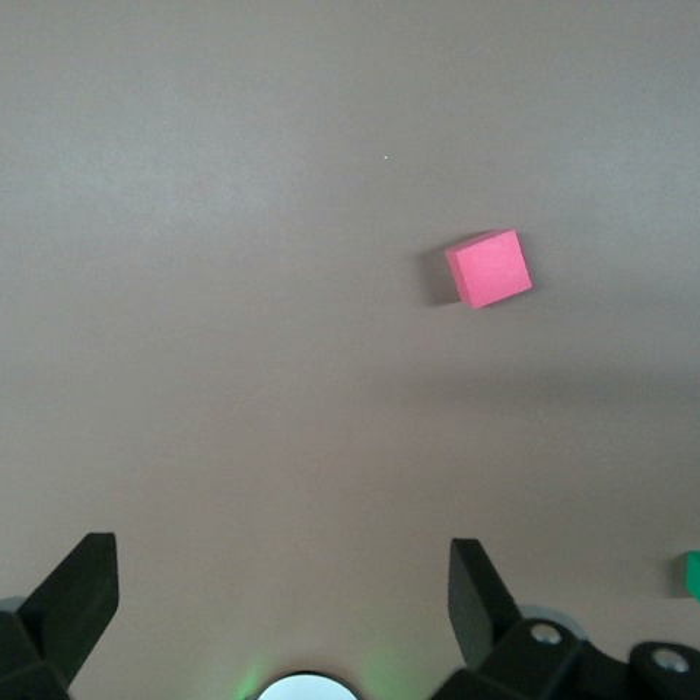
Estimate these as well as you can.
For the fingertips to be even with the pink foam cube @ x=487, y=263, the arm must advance 39.2 centimeters.
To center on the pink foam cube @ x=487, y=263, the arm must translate right.
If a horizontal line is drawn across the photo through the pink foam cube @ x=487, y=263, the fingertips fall below it.
